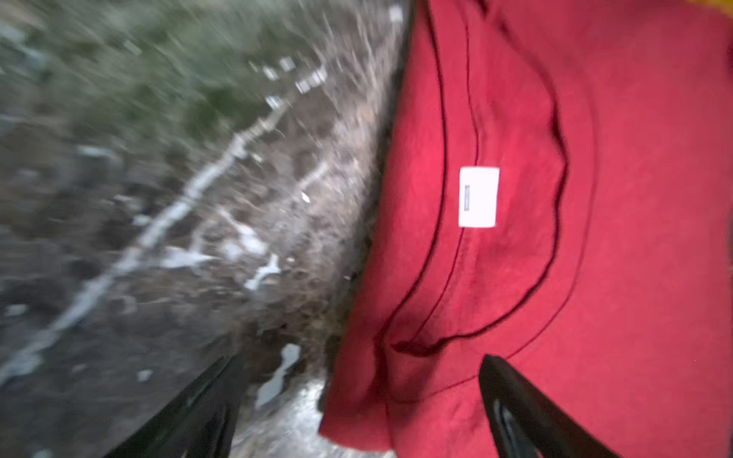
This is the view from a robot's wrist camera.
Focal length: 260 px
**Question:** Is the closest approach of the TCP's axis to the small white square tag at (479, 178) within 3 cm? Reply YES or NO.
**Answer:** NO

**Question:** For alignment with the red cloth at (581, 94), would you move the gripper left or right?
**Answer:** right

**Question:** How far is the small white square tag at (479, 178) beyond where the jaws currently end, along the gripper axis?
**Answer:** 51 mm

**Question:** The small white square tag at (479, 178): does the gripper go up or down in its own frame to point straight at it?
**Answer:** up

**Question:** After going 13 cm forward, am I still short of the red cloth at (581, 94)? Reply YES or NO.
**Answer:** NO

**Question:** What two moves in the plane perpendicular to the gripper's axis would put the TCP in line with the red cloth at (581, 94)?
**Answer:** right by 107 mm and up by 84 mm

